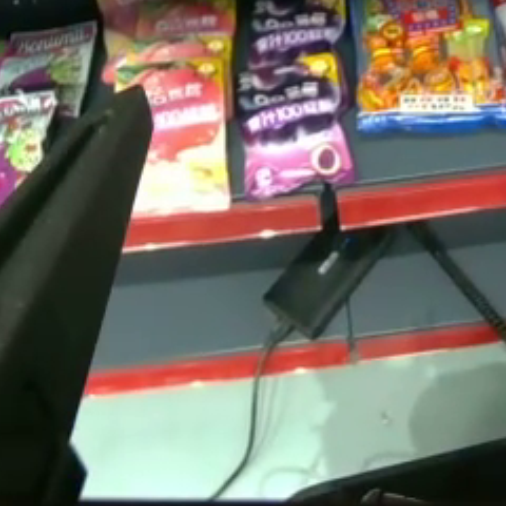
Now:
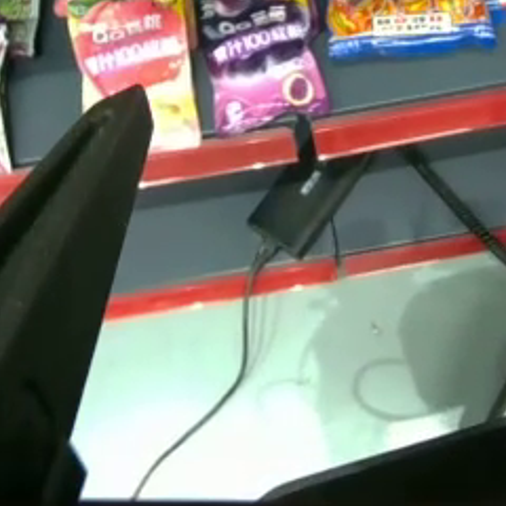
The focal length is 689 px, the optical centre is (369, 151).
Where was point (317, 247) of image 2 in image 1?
[331, 328]
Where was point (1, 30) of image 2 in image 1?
[51, 92]
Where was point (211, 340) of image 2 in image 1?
[218, 423]
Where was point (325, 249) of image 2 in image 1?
[339, 331]
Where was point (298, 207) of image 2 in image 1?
[315, 286]
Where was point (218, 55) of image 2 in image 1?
[252, 125]
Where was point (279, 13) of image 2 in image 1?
[311, 89]
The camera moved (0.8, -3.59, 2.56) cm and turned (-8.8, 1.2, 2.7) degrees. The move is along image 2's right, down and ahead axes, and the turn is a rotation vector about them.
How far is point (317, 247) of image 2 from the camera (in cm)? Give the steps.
Match in image 1: (331, 328)
Lens distortion: small
Without the rotation = (331, 328) rotated by (8.8, -1.2, -2.7) degrees = (323, 221)
Parallax in y = 221 - 247 = -26 px
Pixels from centre = 221 - 151 = 70 px
Depth = (focal length * move down - pixels from centre * move ahead) / parallax = (689 * (-3.59) - 70 * 2.56) / (-26) = (-2473.51 - 179.2) / (-26) = -2652.71 / (-26) = 102.0 cm
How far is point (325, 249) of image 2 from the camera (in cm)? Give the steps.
Match in image 1: (339, 331)
Lens distortion: small
Without the rotation = (339, 331) rotated by (8.8, -1.2, -2.7) degrees = (331, 223)
Parallax in y = 223 - 249 = -26 px
Pixels from centre = 223 - 151 = 72 px
Depth = (focal length * move down - pixels from centre * move ahead) / parallax = (689 * (-3.59) - 72 * 2.56) / (-26) = (-2473.51 - 184.32) / (-26) = -2657.83 / (-26) = 102.2 cm
